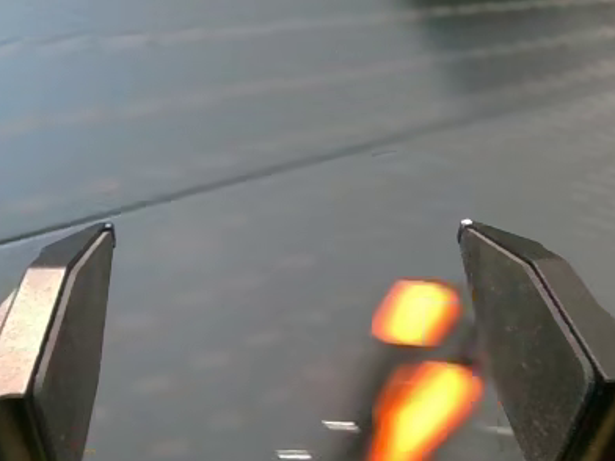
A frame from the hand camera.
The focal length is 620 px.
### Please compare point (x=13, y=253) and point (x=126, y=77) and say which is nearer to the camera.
point (x=13, y=253)

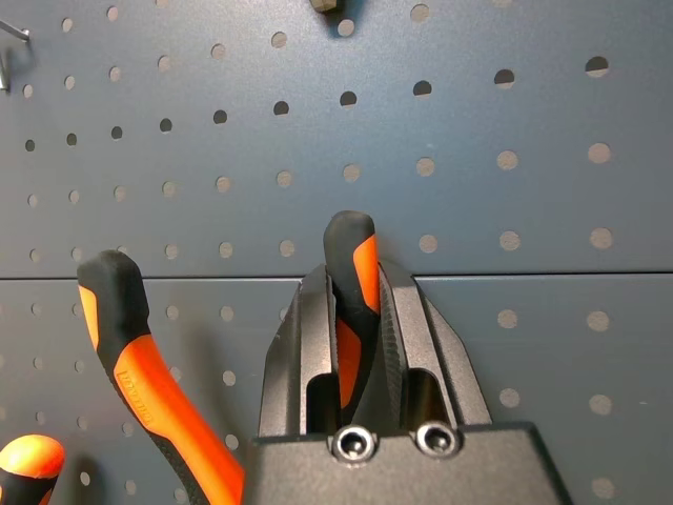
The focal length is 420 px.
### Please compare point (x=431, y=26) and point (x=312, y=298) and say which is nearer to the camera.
point (x=312, y=298)

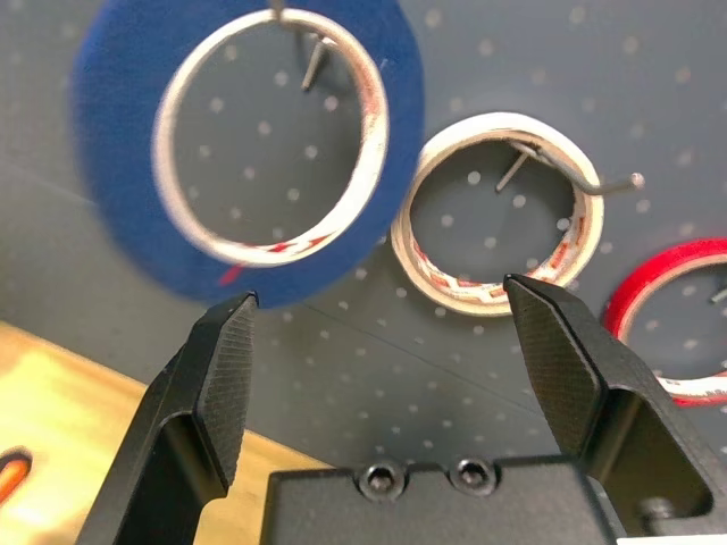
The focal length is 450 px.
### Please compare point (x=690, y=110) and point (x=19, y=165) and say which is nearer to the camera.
point (x=690, y=110)

